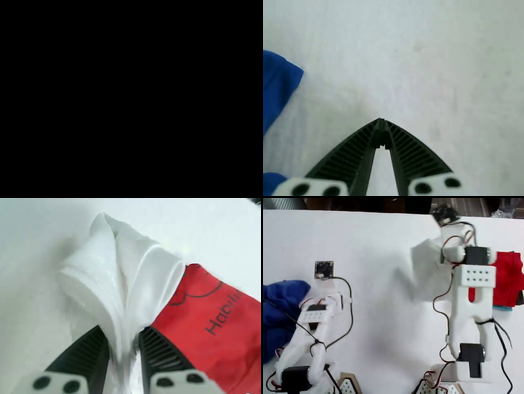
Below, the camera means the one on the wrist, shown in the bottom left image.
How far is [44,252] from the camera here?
0.26 metres

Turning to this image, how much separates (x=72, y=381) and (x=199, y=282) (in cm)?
21.0

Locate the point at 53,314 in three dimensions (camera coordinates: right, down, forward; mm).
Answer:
(-112, 25, 256)

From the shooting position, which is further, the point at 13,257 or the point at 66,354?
the point at 13,257

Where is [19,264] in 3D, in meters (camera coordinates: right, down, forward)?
(-0.155, -0.043, 0.249)

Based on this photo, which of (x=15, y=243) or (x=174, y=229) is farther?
(x=174, y=229)

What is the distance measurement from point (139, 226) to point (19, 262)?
0.18 m

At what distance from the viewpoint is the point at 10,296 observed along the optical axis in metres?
0.25

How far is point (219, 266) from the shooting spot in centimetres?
30.7

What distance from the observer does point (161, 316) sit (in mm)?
238

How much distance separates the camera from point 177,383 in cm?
7.2

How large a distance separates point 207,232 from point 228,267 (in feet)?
0.22

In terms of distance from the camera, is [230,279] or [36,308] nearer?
[36,308]

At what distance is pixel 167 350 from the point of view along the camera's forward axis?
0.317ft

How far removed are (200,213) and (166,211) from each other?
0.195ft

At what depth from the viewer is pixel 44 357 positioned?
9.91 inches

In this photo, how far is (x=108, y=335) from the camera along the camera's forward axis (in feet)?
0.40

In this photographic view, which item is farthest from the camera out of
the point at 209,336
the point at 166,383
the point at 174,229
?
the point at 174,229

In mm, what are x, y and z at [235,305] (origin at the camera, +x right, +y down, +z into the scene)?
(136, 13, 249)

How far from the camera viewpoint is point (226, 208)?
0.31 metres

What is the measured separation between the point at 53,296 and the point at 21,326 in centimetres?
5.6

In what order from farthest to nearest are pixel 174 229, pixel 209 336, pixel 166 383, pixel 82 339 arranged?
pixel 174 229
pixel 209 336
pixel 82 339
pixel 166 383

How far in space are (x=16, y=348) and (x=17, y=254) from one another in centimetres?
12.6
